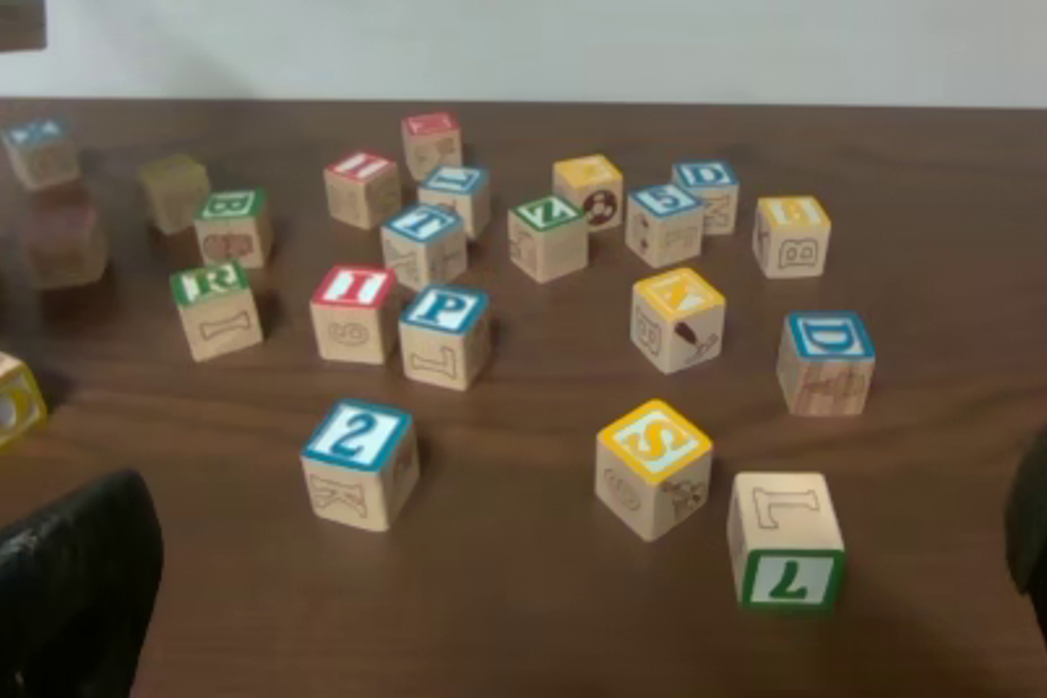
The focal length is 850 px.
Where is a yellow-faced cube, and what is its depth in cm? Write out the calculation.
Position in the image: (649, 446)
Opposite edges: (611, 425), (696, 510)
Size in pixels = sqrt((696 - 611)^2 + (510 - 425)^2) = 120 px
Actual size ≈ 4.1 cm
Distance = focal length * actual size / size in pixels = 850 * 4.1 / 120 = 29.0 cm
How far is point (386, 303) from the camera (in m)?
0.358
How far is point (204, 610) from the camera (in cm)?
26.7
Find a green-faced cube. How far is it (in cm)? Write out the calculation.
Position in the image: (545, 222)
Opposite edges: (548, 196), (548, 279)
Size in pixels = 279 - 196 = 83 px
Actual size ≈ 4.1 cm
Distance = focal length * actual size / size in pixels = 850 * 4.1 / 83 = 42.0 cm
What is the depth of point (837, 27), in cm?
58.6
